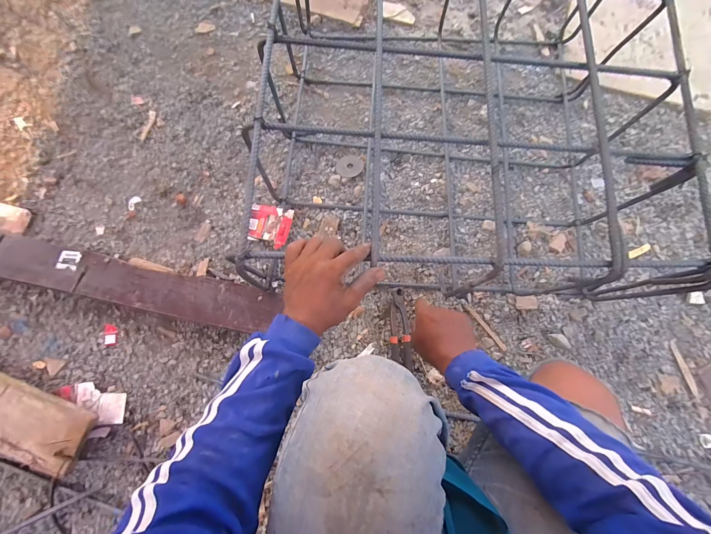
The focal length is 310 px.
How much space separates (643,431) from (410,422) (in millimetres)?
697

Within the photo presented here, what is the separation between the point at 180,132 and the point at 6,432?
671mm

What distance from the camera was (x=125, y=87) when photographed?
77.7 centimetres

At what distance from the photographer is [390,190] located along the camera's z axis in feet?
2.389

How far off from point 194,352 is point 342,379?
48.6cm

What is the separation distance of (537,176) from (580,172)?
0.314 feet

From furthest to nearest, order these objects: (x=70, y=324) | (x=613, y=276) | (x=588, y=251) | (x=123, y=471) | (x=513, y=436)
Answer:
(x=588, y=251)
(x=70, y=324)
(x=123, y=471)
(x=613, y=276)
(x=513, y=436)

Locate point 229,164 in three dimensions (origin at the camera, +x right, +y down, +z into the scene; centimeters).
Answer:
(-29.8, -24.1, 73.3)

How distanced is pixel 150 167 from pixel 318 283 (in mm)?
625

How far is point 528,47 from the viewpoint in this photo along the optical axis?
824 mm

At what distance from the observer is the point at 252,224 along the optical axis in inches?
26.73

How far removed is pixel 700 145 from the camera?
75.8 centimetres

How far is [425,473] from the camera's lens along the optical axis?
0.243 metres

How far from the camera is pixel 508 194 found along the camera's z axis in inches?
28.52

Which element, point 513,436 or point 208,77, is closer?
point 513,436

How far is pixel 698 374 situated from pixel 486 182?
0.595 m

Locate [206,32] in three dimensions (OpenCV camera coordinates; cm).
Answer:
(-39.0, -61.5, 81.5)

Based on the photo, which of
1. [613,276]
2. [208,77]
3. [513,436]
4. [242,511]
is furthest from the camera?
[208,77]

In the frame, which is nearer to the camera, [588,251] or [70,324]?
[70,324]

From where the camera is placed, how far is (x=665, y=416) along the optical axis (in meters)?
0.633

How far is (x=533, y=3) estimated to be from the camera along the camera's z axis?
0.849 meters

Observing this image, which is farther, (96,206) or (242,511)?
(96,206)

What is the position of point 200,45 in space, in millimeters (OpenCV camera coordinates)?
(-401, -573, 802)
